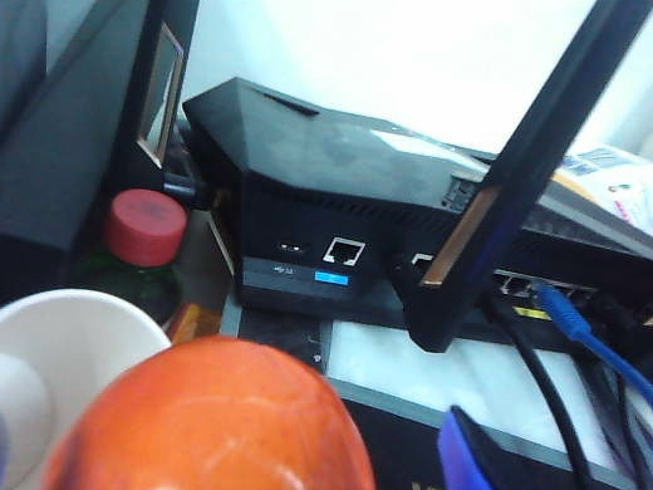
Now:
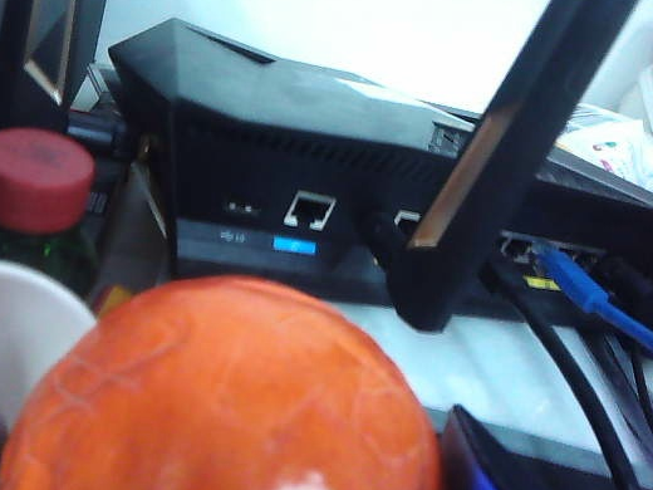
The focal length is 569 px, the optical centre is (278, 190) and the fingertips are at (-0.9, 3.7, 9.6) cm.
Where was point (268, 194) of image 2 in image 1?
[311, 238]
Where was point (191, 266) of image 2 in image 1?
[251, 292]
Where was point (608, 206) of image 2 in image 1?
[599, 254]
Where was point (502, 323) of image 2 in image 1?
[498, 346]
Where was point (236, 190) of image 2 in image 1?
[287, 235]
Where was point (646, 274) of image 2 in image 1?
[636, 310]
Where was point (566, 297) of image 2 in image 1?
[557, 326]
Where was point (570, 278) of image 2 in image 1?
[560, 311]
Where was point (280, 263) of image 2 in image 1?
[320, 291]
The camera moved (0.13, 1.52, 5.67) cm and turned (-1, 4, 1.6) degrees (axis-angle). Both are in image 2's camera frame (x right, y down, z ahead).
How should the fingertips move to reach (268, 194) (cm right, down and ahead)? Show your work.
In image 1: (311, 238)
Lens distortion: small
Without the rotation = (311, 238) rotated by (1, -4, -1.6) degrees = (272, 228)
Shift in y = 228 − 194 = 34 px
Pixels from centre = 228 − 190 = 38 px
Depth = (focal length × move down − pixels from centre × move ahead) / shift = (569 × 1.52 − 38 × 5.67) / 34 = (864.88 − 215.46) / 34 = 649.42 / 34 = 19.1 cm
Right of the camera = (x − centre x) × depth / focal length = (268 − 278) × 19.1 / 569 = -0.3 cm
Down from the camera = (y − centre y) × depth / focal length = (194 − 190) × 19.1 / 569 = 0.1 cm
Offset = (right, down, depth) − fingertips = (-0.3, 0.1, 19.1) − (-0.9, 3.7, 9.6) = (0.6, -3.6, 9.5) cm
Between the fingers? no
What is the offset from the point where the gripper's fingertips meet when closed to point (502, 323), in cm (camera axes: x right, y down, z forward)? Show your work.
In image 1: (498, 346)
Lens distortion: small
Without the rotation = (498, 346) rotated by (1, -4, -1.6) degrees = (457, 326)
Shift in x = 457 − 502 = -45 px
Pixels from centre = 457 − 278 = 179 px
Depth = (focal length × move right − pixels from centre × move ahead) / shift = (569 × 0.13 − 179 × 5.67) / (-45) = (73.97 − 1014.93) / (-45) = -940.96 / (-45) = 20.9 cm
Right of the camera = (x − centre x) × depth / focal length = (502 − 278) × 20.9 / 569 = 8.2 cm
Down from the camera = (y − centre y) × depth / focal length = (323 − 190) × 20.9 / 569 = 4.9 cm
Offset = (right, down, depth) − fingertips = (8.2, 4.9, 20.9) − (-0.9, 3.7, 9.6) = (9.1, 1.2, 11.3) cm
Between the fingers? no
